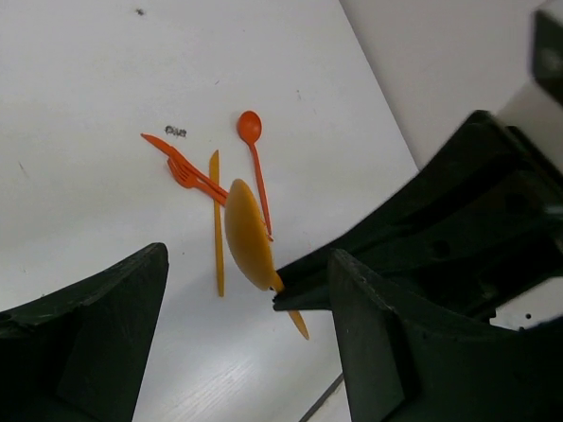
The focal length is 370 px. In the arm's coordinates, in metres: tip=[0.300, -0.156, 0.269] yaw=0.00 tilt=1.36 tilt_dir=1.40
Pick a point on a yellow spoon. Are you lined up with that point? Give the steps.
Yellow spoon: at (244, 226)
Spot straight below the gripper: (245, 253)
Gap right in the image ≈ -0.011 m
Gap up in the image ≈ 0.005 m
Image right, in the arm's axes = (cos(yaw), sin(yaw)) = (cos(0.00), sin(0.00)) = (1.000, 0.000)
Image up, in the arm's axes = (-sin(yaw), cos(yaw)) = (0.000, 1.000)
Move = gap right × image right + gap up × image up = -0.011 × (1.000, 0.000) + 0.005 × (0.000, 1.000) = (-0.011, 0.005) m
Goal = tip + move = (0.300, -0.156) + (-0.011, 0.005) = (0.289, -0.151) m
Length of the move = √((-0.011)² + 0.005²) = 0.012 m
Lined up (within 0.02 m)? 0.012 < 0.02, so yes
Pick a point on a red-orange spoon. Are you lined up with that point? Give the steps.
Red-orange spoon: at (248, 123)
Spot straight below the gripper: (245, 253)
Gap right in the image ≈ 0.160 m
Gap up in the image ≈ 0.278 m
Image right, in the arm's axes = (cos(yaw), sin(yaw)) = (cos(0.00), sin(0.00)) = (1.000, 0.000)
Image up, in the arm's axes = (-sin(yaw), cos(yaw)) = (0.000, 1.000)
Move = gap right × image right + gap up × image up = 0.160 × (1.000, 0.000) + 0.278 × (0.000, 1.000) = (0.160, 0.278) m
Goal = tip + move = (0.300, -0.156) + (0.160, 0.278) = (0.460, 0.122) m
Length of the move = √(0.160² + 0.278²) = 0.321 m
Lined up (within 0.02 m)? 0.321 ≥ 0.02, so no
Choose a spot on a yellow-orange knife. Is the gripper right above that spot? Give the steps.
Yellow-orange knife: at (215, 161)
Spot straight below the gripper: (245, 253)
Gap right in the image ≈ 0.120 m, ignoring height (the point only appears left of the landing spot because of the viewpoint)
Gap up in the image ≈ 0.208 m
Image right, in the arm's axes = (cos(yaw), sin(yaw)) = (cos(0.00), sin(0.00)) = (1.000, 0.000)
Image up, in the arm's axes = (-sin(yaw), cos(yaw)) = (0.000, 1.000)
Move = gap right × image right + gap up × image up = 0.120 × (1.000, 0.000) + 0.208 × (0.000, 1.000) = (0.120, 0.208) m
Goal = tip + move = (0.300, -0.156) + (0.120, 0.208) = (0.420, 0.052) m
Length of the move = √(0.120² + 0.208²) = 0.240 m
Lined up (within 0.02 m)? 0.240 ≥ 0.02, so no
